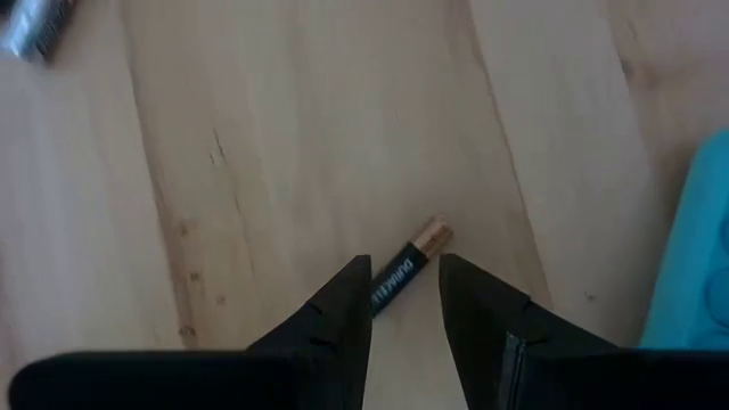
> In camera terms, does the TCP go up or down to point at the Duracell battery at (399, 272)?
Down.
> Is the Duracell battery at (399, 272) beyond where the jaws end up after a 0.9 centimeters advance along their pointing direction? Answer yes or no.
Yes.
